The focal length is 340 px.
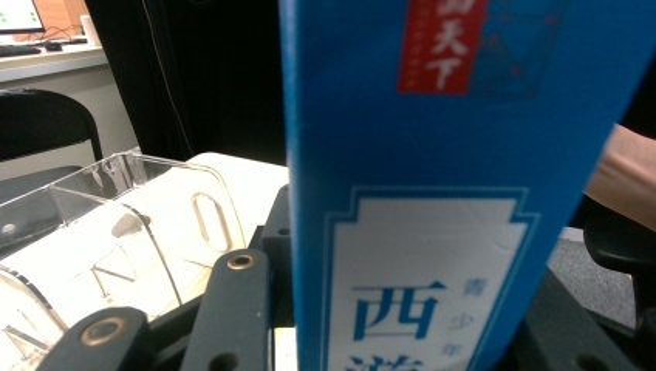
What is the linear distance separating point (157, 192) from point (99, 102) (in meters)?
1.420

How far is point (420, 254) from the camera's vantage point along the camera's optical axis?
0.179 ft

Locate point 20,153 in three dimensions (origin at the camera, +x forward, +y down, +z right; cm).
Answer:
(82.1, -7.9, -75.7)

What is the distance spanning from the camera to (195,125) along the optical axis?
1502 mm

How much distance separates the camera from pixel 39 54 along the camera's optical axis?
1.363 metres

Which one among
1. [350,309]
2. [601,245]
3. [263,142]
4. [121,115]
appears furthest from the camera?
[121,115]

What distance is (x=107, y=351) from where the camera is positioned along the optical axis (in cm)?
5.8

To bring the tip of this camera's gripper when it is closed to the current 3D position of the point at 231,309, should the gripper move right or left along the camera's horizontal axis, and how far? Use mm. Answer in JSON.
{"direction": "left", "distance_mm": 29}

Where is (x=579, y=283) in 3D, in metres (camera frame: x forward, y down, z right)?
(1.253, 0.369, 0.945)

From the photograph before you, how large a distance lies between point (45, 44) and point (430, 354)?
2027 mm

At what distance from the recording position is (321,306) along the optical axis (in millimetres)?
61

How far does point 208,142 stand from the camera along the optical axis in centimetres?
151.4

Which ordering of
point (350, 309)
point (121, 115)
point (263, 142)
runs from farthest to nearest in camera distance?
point (121, 115), point (263, 142), point (350, 309)

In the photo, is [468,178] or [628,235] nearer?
[468,178]

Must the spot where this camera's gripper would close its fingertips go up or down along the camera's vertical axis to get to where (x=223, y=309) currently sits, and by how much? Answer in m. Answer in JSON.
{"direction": "down", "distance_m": 0.017}

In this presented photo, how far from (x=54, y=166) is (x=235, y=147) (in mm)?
652

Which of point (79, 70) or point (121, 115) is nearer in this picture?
point (79, 70)

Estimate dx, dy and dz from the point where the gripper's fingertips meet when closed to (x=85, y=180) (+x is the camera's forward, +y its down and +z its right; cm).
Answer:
(21.9, -1.3, -25.2)

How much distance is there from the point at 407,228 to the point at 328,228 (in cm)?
1.2

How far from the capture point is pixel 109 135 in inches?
61.01

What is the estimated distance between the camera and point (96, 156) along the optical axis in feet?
3.235

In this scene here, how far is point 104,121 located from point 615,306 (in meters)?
2.159

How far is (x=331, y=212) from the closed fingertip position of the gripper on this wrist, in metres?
0.063

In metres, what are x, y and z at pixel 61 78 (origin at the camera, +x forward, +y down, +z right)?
(1.350, -0.437, -1.083)

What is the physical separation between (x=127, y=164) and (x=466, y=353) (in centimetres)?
39.4

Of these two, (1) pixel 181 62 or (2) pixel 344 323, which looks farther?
(1) pixel 181 62

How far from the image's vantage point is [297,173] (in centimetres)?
4.9
